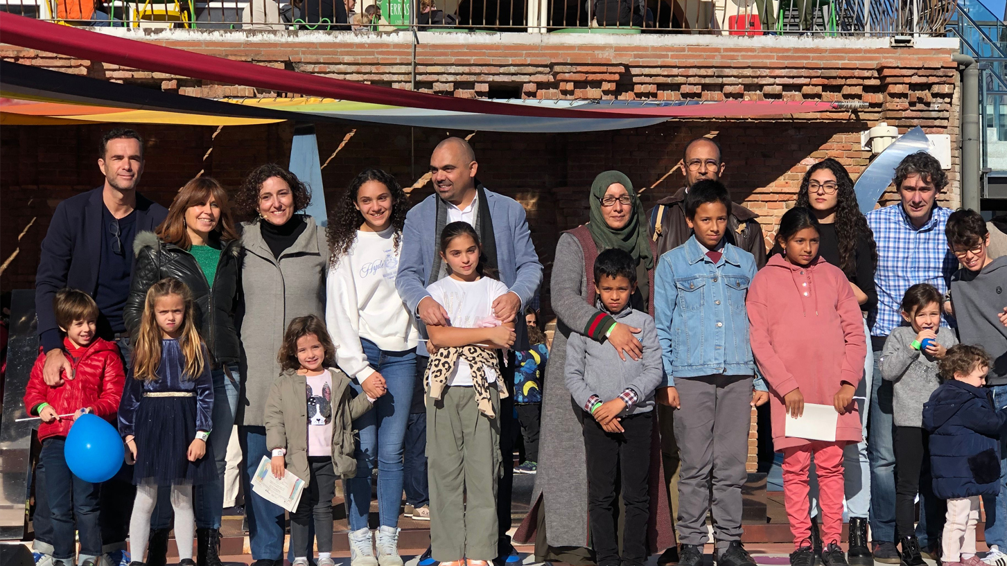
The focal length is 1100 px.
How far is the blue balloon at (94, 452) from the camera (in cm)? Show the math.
Edges: (93, 413), (93, 483)
Actual span ≈ 29.7 cm
Span in the image = 483 - 413 = 70 px
Distance from the camera = focal length * actual span / span in the image = 1100 * 29.7 / 70 = 466.7 cm
